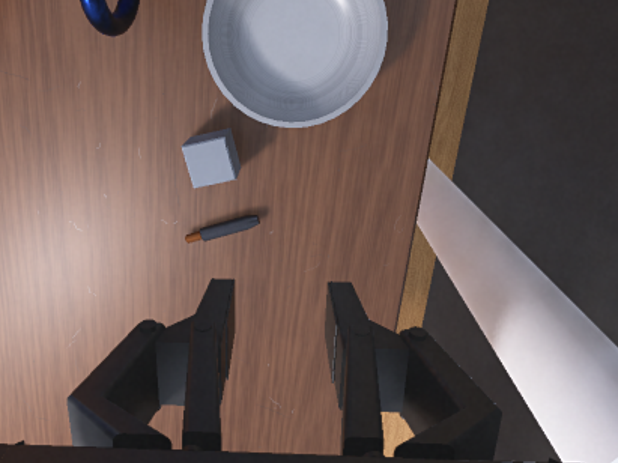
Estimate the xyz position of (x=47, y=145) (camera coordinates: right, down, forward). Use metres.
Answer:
(-0.156, -0.051, 0.270)

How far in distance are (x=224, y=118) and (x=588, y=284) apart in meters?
0.63

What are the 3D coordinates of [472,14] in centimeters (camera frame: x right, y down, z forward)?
(37.4, -50.0, 110.0)

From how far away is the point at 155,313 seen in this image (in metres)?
0.32

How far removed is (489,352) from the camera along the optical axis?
99.7 centimetres

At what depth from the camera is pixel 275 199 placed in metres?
0.29

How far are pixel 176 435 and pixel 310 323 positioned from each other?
136 mm

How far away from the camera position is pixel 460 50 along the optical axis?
1.13 m

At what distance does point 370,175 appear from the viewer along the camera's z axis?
28.2 cm

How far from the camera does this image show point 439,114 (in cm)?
119.1

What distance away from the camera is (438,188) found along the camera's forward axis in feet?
2.62

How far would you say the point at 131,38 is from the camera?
0.25 meters

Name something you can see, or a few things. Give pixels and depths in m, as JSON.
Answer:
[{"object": "bowl", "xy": [295, 30], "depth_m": 0.245}, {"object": "cube", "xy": [211, 158], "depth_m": 0.251}, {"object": "plug", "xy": [224, 229], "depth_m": 0.285}]
